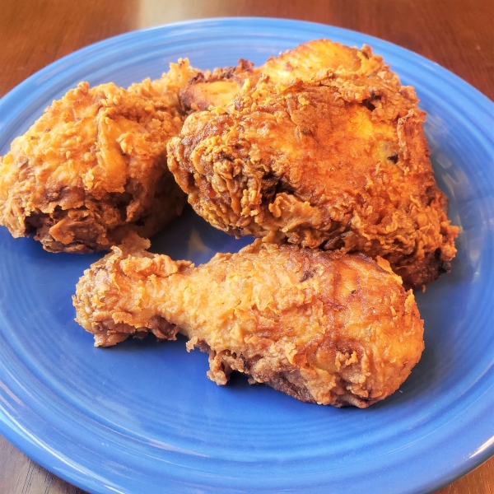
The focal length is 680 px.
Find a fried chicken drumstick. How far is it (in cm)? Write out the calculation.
Pixel: (266, 316)
Endpoints: (78, 284), (421, 343)
Apparent size = √((421 - 78)² + (343 - 284)²) = 348 px
True size ≈ 12.7 cm
Distance from the camera = focal length · true size / apparent size = 680 · 12.7 / 348 = 24.8 cm
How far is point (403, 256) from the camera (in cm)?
27.0
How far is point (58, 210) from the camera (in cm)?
27.3
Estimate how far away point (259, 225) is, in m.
0.259
